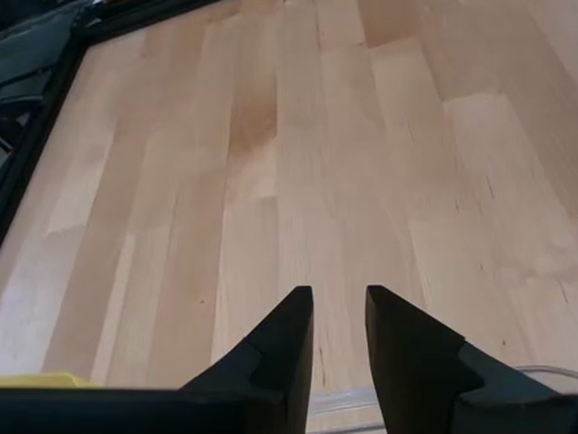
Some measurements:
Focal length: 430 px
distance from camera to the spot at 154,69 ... 52.7 centimeters
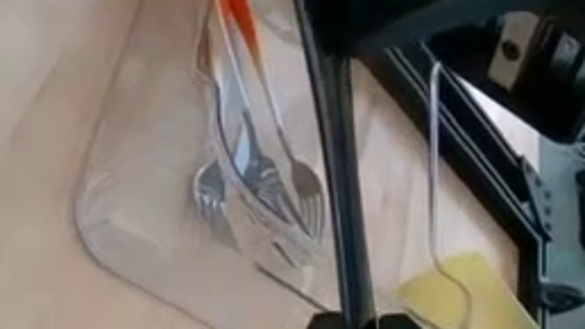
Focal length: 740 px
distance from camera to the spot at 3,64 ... 32.2 centimeters
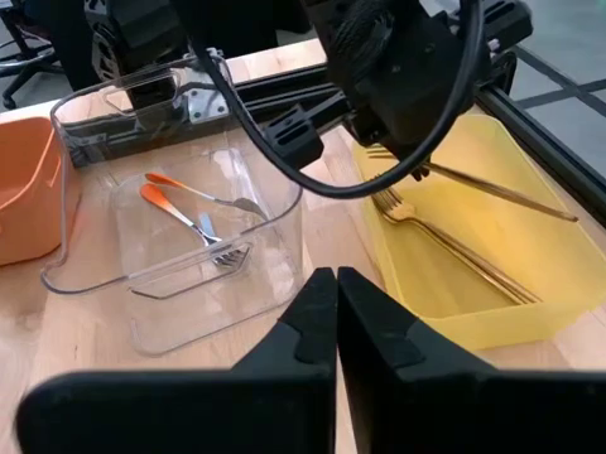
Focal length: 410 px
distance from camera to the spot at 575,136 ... 164.0 centimeters
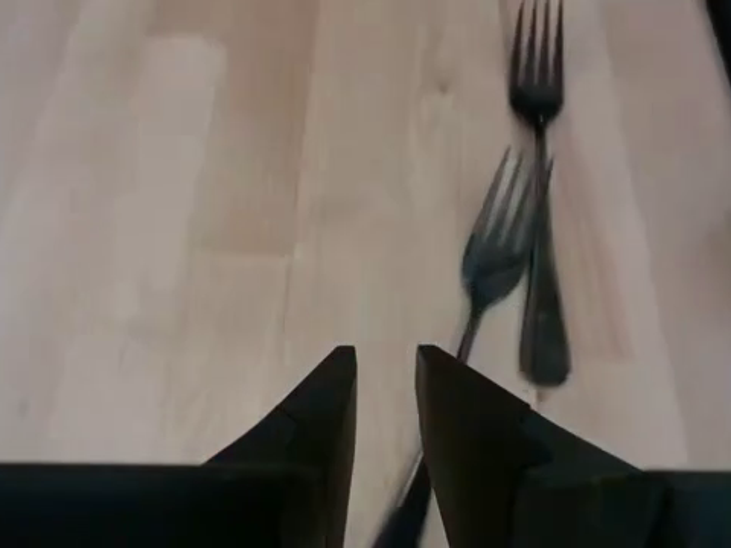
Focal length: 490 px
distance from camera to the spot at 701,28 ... 24.1 centimeters
